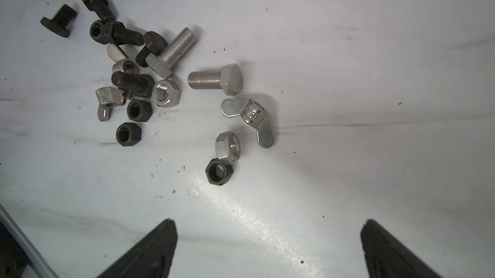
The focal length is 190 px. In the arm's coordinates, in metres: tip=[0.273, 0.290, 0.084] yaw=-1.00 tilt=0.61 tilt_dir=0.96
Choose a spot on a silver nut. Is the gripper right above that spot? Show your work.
Silver nut: pixel (166, 91)
Where the gripper would land: (287, 193)
Gap right in the image ≈ -0.120 m
Gap up in the image ≈ 0.089 m
Image right, in the arm's axes = (cos(yaw), sin(yaw)) = (cos(-1.00), sin(-1.00)) = (0.540, -0.841)
Image up, in the arm's axes = (-sin(yaw), cos(yaw)) = (0.841, 0.540)
Move = gap right · image right + gap up · image up = -0.120 · (0.540, -0.841) + 0.089 · (0.841, 0.540) = (0.010, 0.149) m
Goal = tip + move = (0.273, 0.290) + (0.010, 0.149) = (0.283, 0.439) m
Distance to move = √(0.010² + 0.149²) = 0.149 m
Lined up (within 0.02 m)? 0.149 ≥ 0.02, so no
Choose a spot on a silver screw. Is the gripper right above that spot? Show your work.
Silver screw: pixel (227, 79)
Where the gripper would land: (287, 193)
Gap right in the image ≈ -0.044 m
Gap up in the image ≈ 0.089 m
Image right, in the arm's axes = (cos(yaw), sin(yaw)) = (cos(-1.00), sin(-1.00)) = (0.540, -0.841)
Image up, in the arm's axes = (-sin(yaw), cos(yaw)) = (0.841, 0.540)
Move = gap right · image right + gap up · image up = -0.044 · (0.540, -0.841) + 0.089 · (0.841, 0.540) = (0.051, 0.085) m
Goal = tip + move = (0.273, 0.290) + (0.051, 0.085) = (0.324, 0.375) m
Distance to move = √(0.051² + 0.085²) = 0.099 m
Lined up (within 0.02 m)? 0.099 ≥ 0.02, so no
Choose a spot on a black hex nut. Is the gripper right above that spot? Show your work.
Black hex nut: pixel (139, 108)
Where the gripper would land: (287, 193)
Gap right in the image ≈ -0.156 m
Gap up in the image ≈ 0.075 m
Image right, in the arm's axes = (cos(yaw), sin(yaw)) = (cos(-1.00), sin(-1.00)) = (0.540, -0.841)
Image up, in the arm's axes = (-sin(yaw), cos(yaw)) = (0.841, 0.540)
Move = gap right · image right + gap up · image up = -0.156 · (0.540, -0.841) + 0.075 · (0.841, 0.540) = (-0.021, 0.172) m
Goal = tip + move = (0.273, 0.290) + (-0.021, 0.172) = (0.252, 0.462) m
Distance to move = √((-0.021)² + 0.172²) = 0.173 m
Lined up (within 0.02 m)? 0.173 ≥ 0.02, so no
